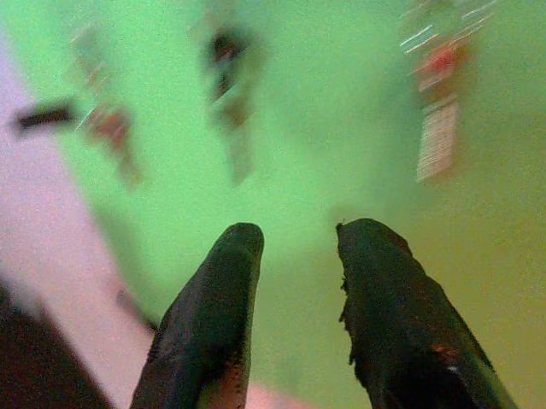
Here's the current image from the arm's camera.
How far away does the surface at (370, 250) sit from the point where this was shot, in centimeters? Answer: Approximately 8.1 centimeters.
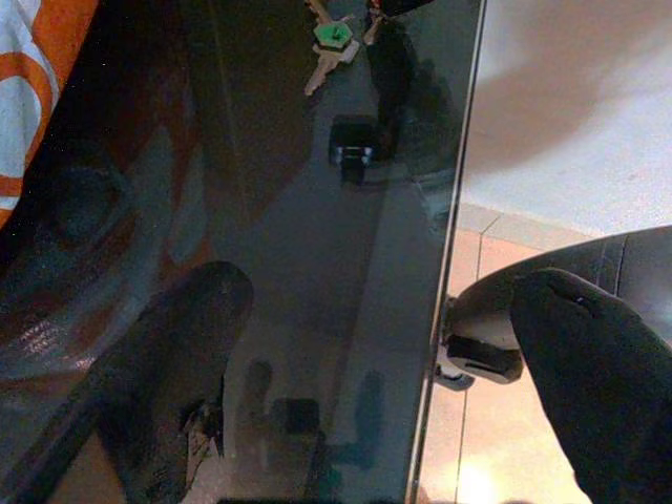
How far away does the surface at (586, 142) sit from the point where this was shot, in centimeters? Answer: Approximately 64.8 centimeters.
